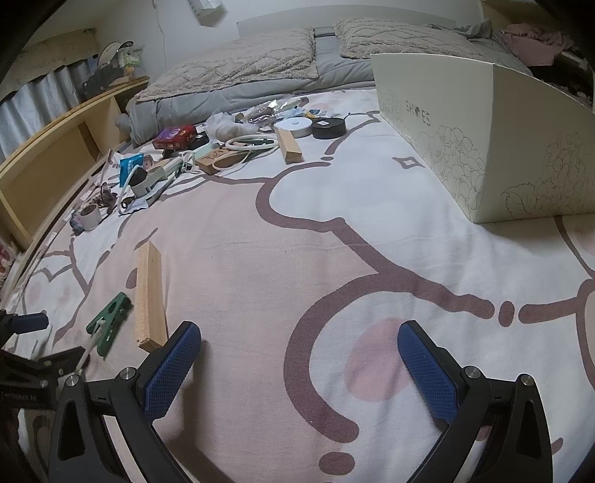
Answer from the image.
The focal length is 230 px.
Measured from the camera, the closer of the surface at x=363, y=433 and the surface at x=490, y=255 is the surface at x=363, y=433.
Between the surface at x=259, y=310 and the surface at x=276, y=109, the more distant from the lens is the surface at x=276, y=109.
The distance from the camera to the surface at x=312, y=92 comes out to 663 mm.
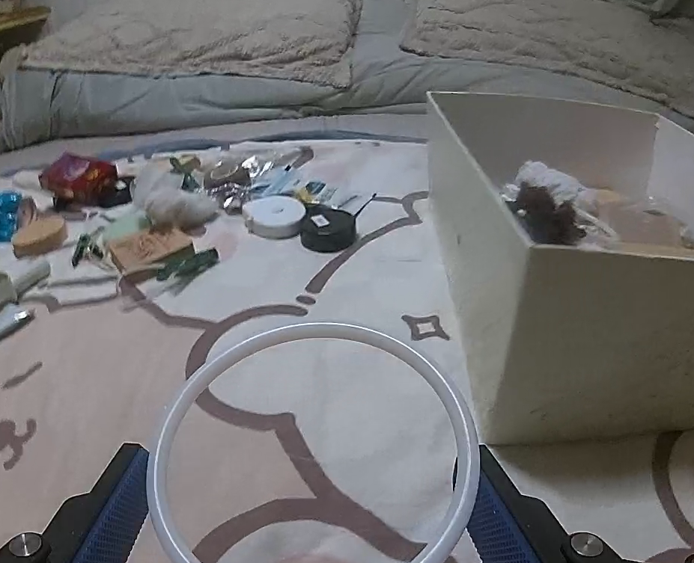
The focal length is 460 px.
Measured from the camera, the closer of the surface at x=302, y=2 and the surface at x=247, y=469 is the surface at x=247, y=469.
Between the surface at x=492, y=16 and the surface at x=216, y=172, the more distant from the lens is the surface at x=492, y=16.
The distance from the camera to the surface at x=382, y=108 comes out to 819 mm.
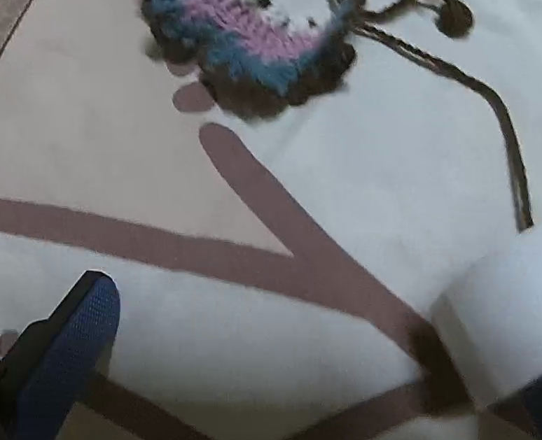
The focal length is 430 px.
The distance from the camera to the surface at x=163, y=164 comes out to 126 mm.
